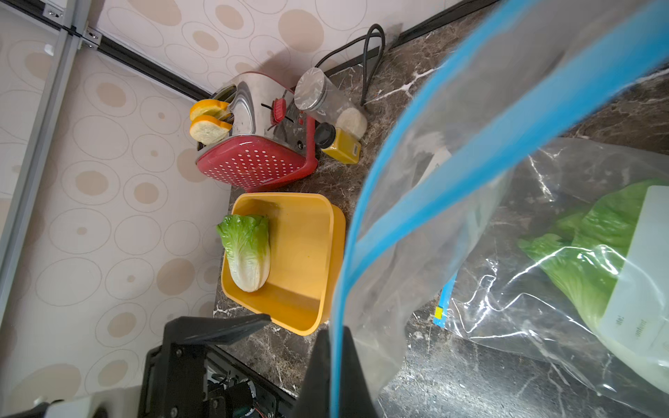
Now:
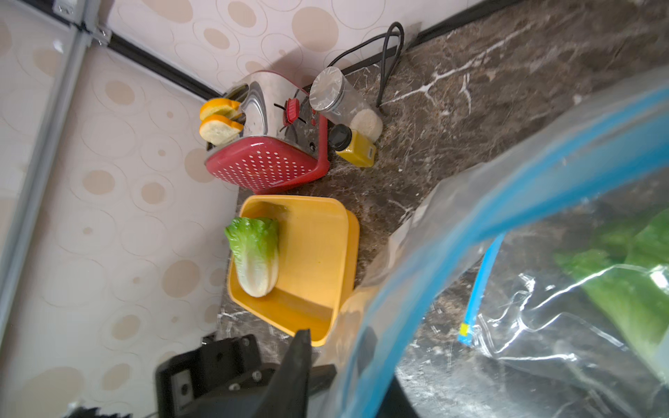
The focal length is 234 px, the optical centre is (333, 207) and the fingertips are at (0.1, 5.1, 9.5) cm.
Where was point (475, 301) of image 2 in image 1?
[448, 287]
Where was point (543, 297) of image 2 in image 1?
[506, 280]
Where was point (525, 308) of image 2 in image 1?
[491, 290]
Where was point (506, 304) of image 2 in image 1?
[476, 288]
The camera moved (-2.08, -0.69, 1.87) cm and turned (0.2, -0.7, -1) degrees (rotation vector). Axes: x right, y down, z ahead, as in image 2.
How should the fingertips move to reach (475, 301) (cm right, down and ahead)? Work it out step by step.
In image 1: (448, 287)
Lens distortion: small
With the camera's turn undone = (448, 287) rotated by (-0.2, 0.7, 1) degrees = (450, 290)
Parallax in x = 450 - 475 = -25 px
Pixels from centre = 450 - 333 = 117 px
Depth = (focal length × move right - pixels from centre × move ahead) / parallax = (234 × (-2.08) - 117 × 1.87) / (-25) = (-486.72 - 218.79) / (-25) = -705.51 / (-25) = 28.2 cm
Right of the camera ≈ 17.1 cm
Down from the camera ≈ 10.6 cm
Offset = (right, down, depth) - fingertips = (17.1, 10.6, 28.2) - (0.1, 5.1, 9.5) = (17.0, 5.5, 18.7) cm
Would closing now pinch that exact spot? no
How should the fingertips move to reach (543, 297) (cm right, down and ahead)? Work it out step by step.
In image 1: (506, 280)
Lens distortion: small
With the camera's turn undone = (506, 280) rotated by (-0.2, 0.7, 1) degrees = (509, 285)
Parallax in x = 509 - 543 = -34 px
Pixels from centre = 509 - 333 = 176 px
Depth = (focal length × move right - pixels from centre × move ahead) / parallax = (234 × (-2.08) - 176 × 1.87) / (-34) = (-486.72 - 329.12) / (-34) = -815.84 / (-34) = 24.0 cm
Right of the camera ≈ 21.6 cm
Down from the camera ≈ 8.7 cm
Offset = (right, down, depth) - fingertips = (21.6, 8.7, 24.0) - (0.1, 5.1, 9.5) = (21.5, 3.6, 14.5) cm
Would closing now pinch that exact spot? no
